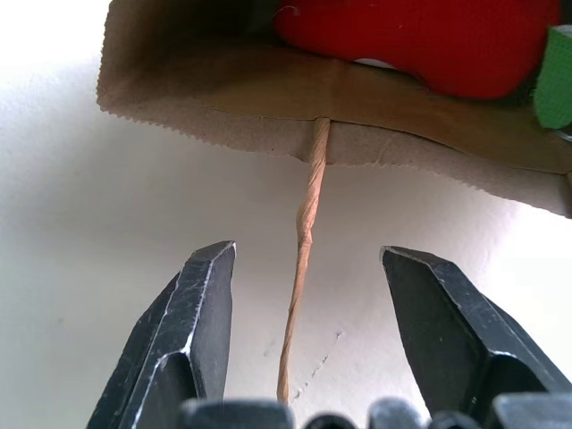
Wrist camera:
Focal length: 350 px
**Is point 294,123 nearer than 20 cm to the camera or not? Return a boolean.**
true

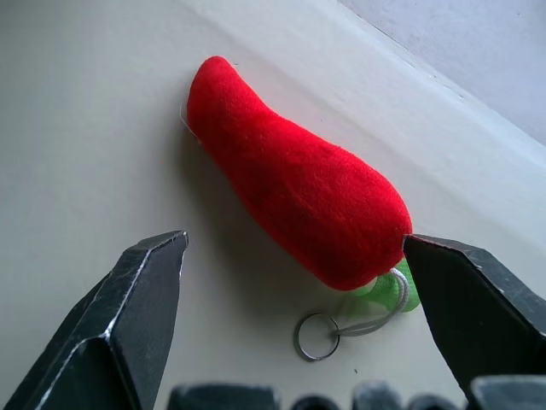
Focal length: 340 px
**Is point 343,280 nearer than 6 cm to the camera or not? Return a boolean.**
false

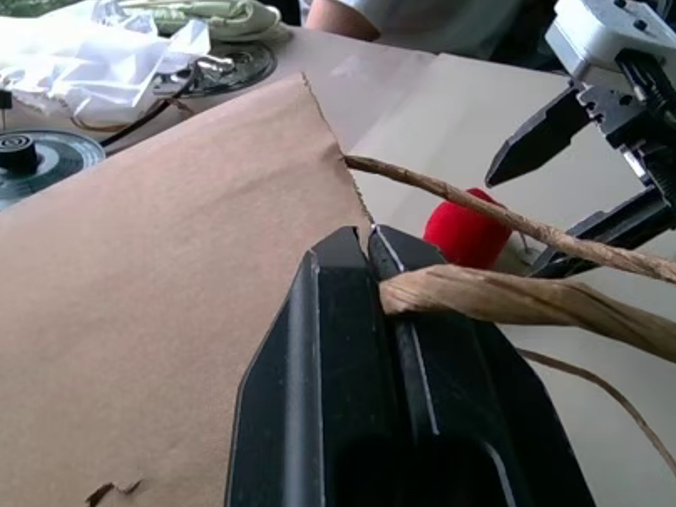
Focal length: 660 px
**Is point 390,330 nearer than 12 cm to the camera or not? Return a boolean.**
true

